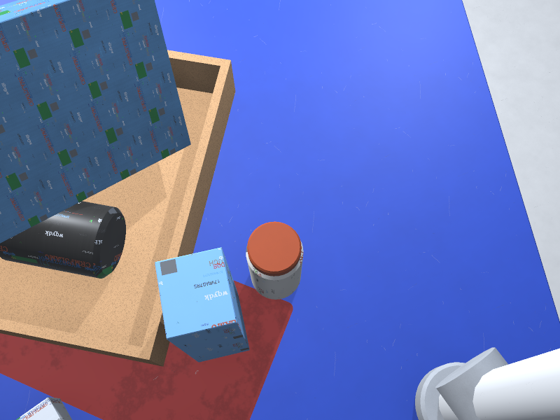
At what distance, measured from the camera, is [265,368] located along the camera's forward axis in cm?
67.1

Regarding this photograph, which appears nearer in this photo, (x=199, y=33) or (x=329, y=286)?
(x=329, y=286)

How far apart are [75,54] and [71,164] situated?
0.405 ft

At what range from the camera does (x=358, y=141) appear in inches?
30.82

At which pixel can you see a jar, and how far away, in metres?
[274, 260], 0.590 metres

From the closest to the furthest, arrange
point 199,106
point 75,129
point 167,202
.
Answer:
point 75,129, point 167,202, point 199,106

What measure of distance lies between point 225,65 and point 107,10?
19.6 centimetres

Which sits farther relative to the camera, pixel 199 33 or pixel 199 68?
pixel 199 33

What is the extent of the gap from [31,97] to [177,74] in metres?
0.256

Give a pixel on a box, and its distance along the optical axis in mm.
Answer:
[201,305], 500 mm

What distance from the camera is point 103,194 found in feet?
2.470

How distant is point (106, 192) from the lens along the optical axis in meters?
0.754

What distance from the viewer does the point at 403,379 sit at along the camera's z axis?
0.666m

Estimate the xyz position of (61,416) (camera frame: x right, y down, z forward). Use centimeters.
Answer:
(-24.7, 23.5, 62.6)

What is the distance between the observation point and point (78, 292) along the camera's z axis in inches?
27.70

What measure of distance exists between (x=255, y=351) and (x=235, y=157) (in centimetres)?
26.8

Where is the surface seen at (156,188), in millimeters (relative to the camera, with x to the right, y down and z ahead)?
(-169, -29, 755)

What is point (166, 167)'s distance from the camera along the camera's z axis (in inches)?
30.18

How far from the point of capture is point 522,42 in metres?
1.627
